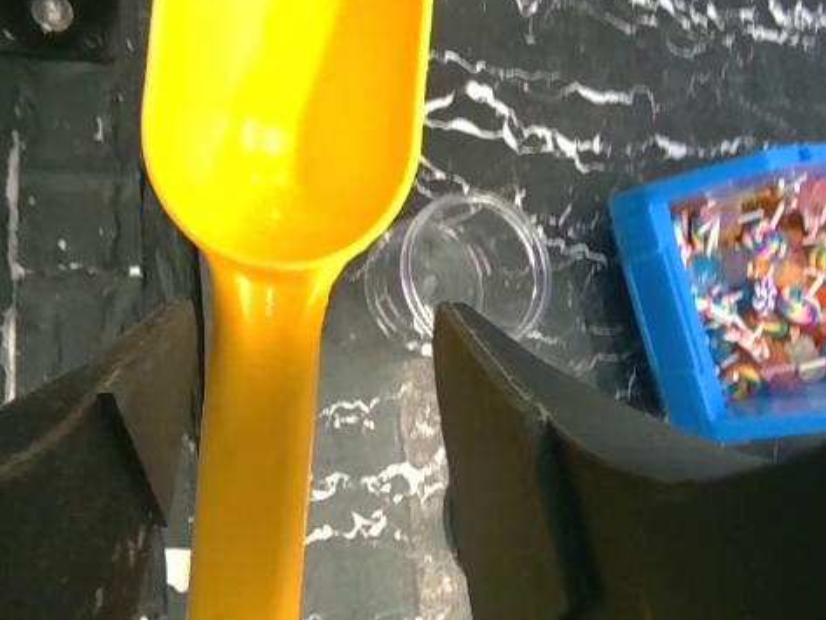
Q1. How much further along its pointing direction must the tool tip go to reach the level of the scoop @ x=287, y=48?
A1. I'd say 6.3 cm.

